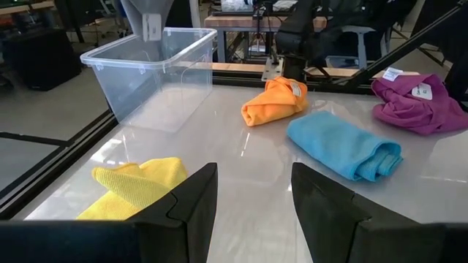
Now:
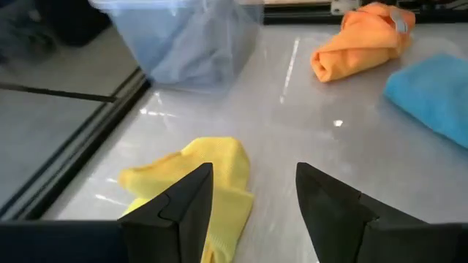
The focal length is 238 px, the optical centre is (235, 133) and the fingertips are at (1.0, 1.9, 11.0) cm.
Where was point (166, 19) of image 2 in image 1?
[135, 76]
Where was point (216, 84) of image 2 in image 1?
[170, 124]
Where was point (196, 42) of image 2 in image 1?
[157, 94]
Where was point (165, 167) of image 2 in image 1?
[125, 170]
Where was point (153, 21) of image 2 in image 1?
[126, 77]
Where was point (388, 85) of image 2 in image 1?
[288, 128]
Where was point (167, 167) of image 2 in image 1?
[127, 171]
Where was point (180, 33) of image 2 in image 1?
[146, 86]
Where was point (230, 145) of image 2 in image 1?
[174, 162]
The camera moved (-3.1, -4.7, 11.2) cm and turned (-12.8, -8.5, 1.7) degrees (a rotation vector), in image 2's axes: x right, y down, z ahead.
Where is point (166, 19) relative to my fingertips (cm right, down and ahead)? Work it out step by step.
Match in image 1: (135, 76)
Lens distortion: small
Without the rotation = (135, 76) rotated by (12.8, 8.5, -1.7) degrees = (166, 23)
Parallax in y = 23 - 19 = 4 px, too small to triangulate
Depth by eye: about 28.2 cm
Right of the camera: about -8.3 cm
Down from the camera: about -13.7 cm
Offset = (right, down, depth) - fingertips = (-8.3, -13.7, 28.2) - (1.0, 1.9, 11.0) = (-9.3, -15.6, 17.2) cm
Is that point where the fingertips would close? no
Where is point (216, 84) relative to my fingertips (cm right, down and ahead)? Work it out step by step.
Match in image 1: (170, 124)
Lens distortion: small, but the point shifts too little to triangulate reliably
Depth by eye: about 35.9 cm
Right of the camera: about -3.0 cm
Down from the camera: about -7.5 cm
Offset = (right, down, depth) - fingertips = (-3.0, -7.5, 35.9) - (1.0, 1.9, 11.0) = (-4.0, -9.4, 24.9) cm
Is that point where the fingertips would close? no
